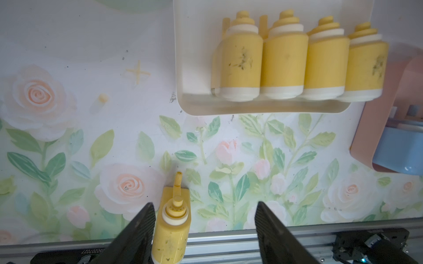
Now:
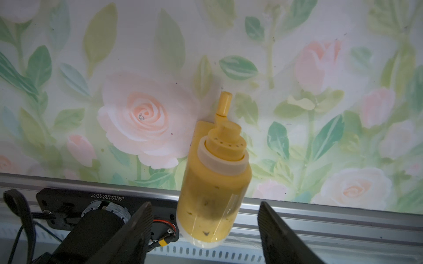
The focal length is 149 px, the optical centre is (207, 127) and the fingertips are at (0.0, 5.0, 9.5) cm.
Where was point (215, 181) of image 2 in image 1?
[170, 229]
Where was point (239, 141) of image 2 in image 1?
[182, 206]
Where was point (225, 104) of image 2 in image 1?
[178, 179]
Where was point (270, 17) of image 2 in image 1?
[199, 132]
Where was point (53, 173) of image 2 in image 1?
[49, 239]
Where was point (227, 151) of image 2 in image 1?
[176, 213]
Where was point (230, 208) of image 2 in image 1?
[180, 243]
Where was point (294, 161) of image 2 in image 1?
[226, 203]
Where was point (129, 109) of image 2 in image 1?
[118, 184]
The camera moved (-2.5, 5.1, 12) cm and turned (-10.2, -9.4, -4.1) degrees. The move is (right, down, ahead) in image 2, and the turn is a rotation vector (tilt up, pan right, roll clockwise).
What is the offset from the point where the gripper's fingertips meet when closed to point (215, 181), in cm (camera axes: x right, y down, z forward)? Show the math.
Match in image 1: (170, 229)
Lens distortion: small
Corrected for the turn = (170, 229) rotated by (10.2, 9.4, 4.1) degrees = (192, 190)
Shift in x = 192 - 215 = -23 px
Pixels from centre = 192 - 207 = -15 px
Depth = (focal length · move right - pixels from centre · move ahead) / shift = (149 · (-2.5) - (-15) · 12) / (-23) = (-372.5 - (-180)) / (-23) = -192.5 / (-23) = 8.4 cm
Right of the camera ≈ 0.5 cm
Down from the camera ≈ 2.8 cm
Offset = (right, down, depth) - fingertips = (0.5, 2.8, 8.4) - (0.0, 5.0, 9.5) = (0.5, -2.2, -1.1) cm
Between the fingers? no
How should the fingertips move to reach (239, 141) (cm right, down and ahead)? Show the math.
Match in image 1: (182, 206)
Lens distortion: small
Corrected for the turn = (182, 206) rotated by (10.2, 9.4, 4.1) degrees = (203, 173)
Shift in x = 203 - 239 = -36 px
Pixels from centre = 203 - 207 = -4 px
Depth = (focal length · move right - pixels from centre · move ahead) / shift = (149 · (-2.5) - (-4) · 12) / (-36) = (-372.5 - (-48)) / (-36) = -324.5 / (-36) = 9.0 cm
Right of the camera = (x - centre x) · depth / focal length = (239 - 207) · 9.0 / 149 = 1.9 cm
Down from the camera = (y - centre y) · depth / focal length = (141 - 127) · 9.0 / 149 = 0.8 cm
Offset = (right, down, depth) - fingertips = (1.9, 0.8, 9.0) - (0.0, 5.0, 9.5) = (1.9, -4.2, -0.5) cm
Between the fingers? no
